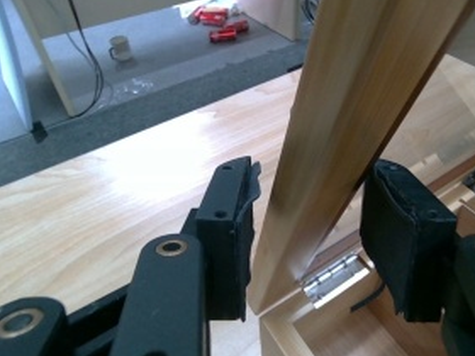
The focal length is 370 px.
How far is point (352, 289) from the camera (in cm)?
20.5
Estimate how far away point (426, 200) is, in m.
0.08
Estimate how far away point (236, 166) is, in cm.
9.7
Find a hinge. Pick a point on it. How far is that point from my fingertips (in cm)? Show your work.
Where the fingertips would meet: pixel (307, 192), depth ≈ 11.4 cm
Hinge: pixel (343, 273), depth ≈ 20.3 cm
Ahead = object depth - fingertip depth = 20.3 - 11.4 = 8.9 cm
Right of the fingertips ≈ 2.7 cm
Down from the fingertips ≈ 5.1 cm
Distance = √(ahead² + right² + down²) = √(8.9² + 2.7² + 5.1²) = 10.6 cm
